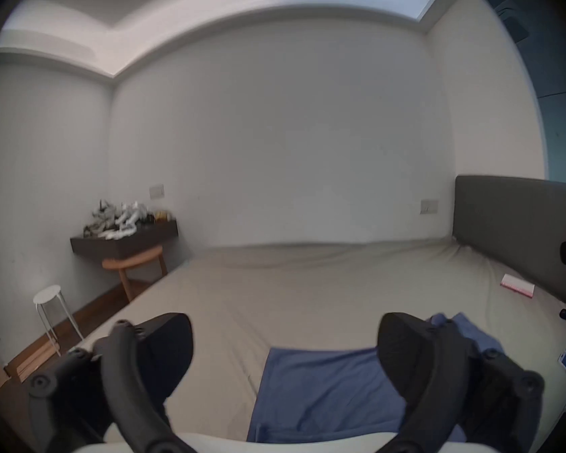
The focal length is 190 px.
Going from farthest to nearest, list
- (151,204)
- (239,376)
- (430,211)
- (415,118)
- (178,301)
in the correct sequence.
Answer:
(151,204) > (430,211) > (415,118) > (178,301) > (239,376)

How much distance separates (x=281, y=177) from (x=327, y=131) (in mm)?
443

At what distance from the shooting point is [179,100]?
1206 mm

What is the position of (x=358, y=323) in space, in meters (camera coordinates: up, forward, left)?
(-0.318, 0.545, -0.246)

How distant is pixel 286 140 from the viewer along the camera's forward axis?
1.208 meters

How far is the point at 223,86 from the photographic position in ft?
3.783

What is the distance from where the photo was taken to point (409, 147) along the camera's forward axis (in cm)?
110.4

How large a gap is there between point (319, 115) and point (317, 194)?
548 millimetres

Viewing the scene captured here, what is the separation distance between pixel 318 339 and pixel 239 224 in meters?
1.042

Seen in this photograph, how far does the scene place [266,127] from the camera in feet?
3.942

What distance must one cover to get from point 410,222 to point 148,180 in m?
2.178

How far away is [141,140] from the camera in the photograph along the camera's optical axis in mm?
1314

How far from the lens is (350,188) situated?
1227 mm

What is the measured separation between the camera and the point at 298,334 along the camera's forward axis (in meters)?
0.531

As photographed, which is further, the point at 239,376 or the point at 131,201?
the point at 131,201

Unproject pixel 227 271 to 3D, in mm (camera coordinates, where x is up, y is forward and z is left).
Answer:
(-249, 1009, 308)

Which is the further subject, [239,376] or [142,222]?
[142,222]

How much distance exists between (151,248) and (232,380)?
1117mm

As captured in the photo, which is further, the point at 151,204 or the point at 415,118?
the point at 151,204

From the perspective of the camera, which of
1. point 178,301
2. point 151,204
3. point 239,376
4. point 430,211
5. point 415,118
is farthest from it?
point 151,204

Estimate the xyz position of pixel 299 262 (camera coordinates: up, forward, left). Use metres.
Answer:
(-0.203, 1.063, -0.093)

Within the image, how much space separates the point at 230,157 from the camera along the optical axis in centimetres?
127.9

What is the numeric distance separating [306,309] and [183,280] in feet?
2.200
